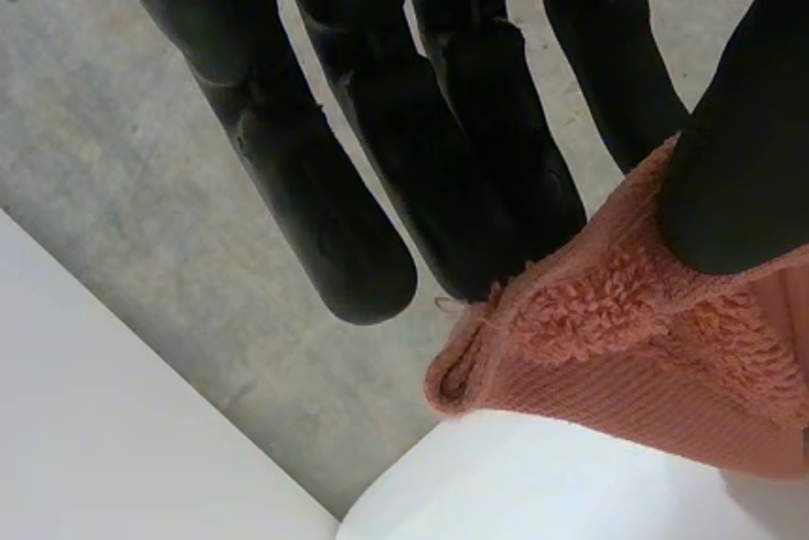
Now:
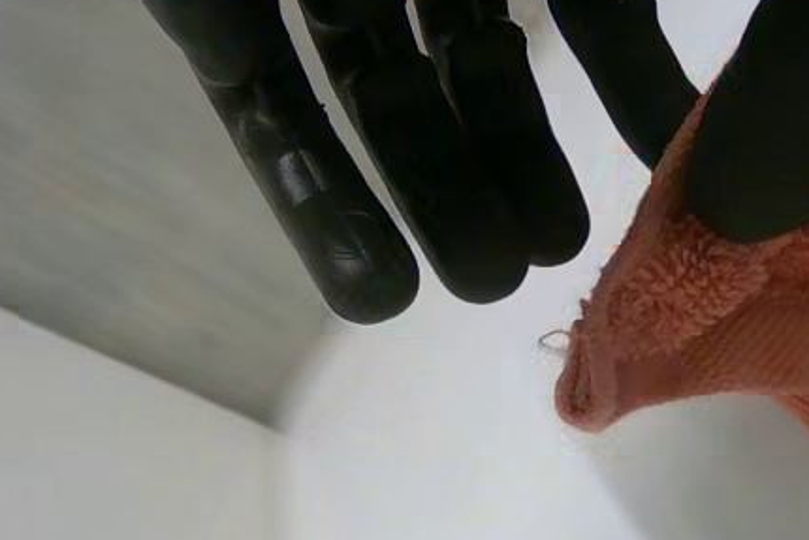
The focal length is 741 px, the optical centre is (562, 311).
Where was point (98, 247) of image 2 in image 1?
[242, 310]
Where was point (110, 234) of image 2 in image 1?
[255, 301]
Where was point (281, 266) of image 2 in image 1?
[392, 367]
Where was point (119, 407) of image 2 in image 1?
[206, 458]
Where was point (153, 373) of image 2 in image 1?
[249, 436]
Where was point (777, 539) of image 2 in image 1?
out of view
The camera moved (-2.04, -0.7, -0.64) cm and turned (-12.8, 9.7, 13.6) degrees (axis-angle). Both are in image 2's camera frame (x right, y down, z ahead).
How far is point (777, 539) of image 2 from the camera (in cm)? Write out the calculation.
In image 1: out of view, so can't triangulate
Depth ≈ 18.9 cm
